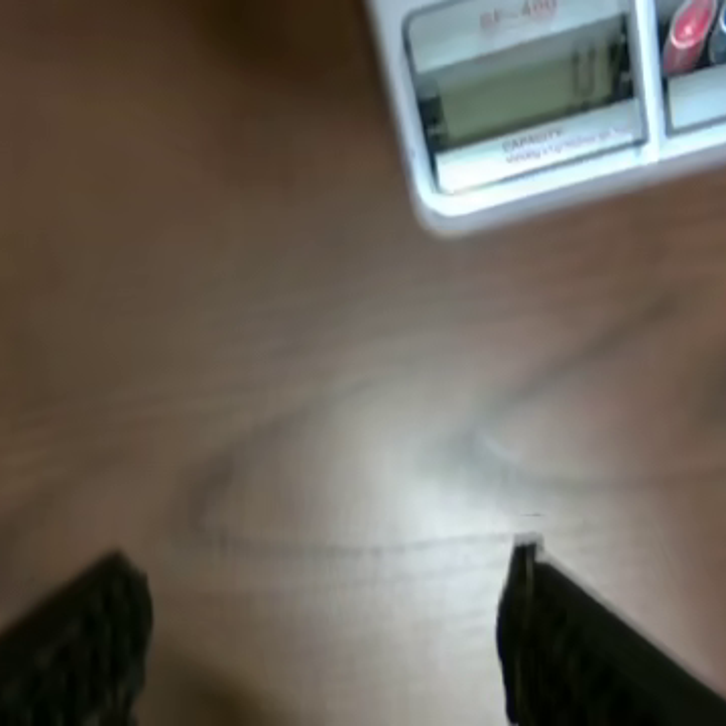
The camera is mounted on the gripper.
The end effector points straight at the scale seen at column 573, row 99 after shifting 74 millimetres right and 57 millimetres up.
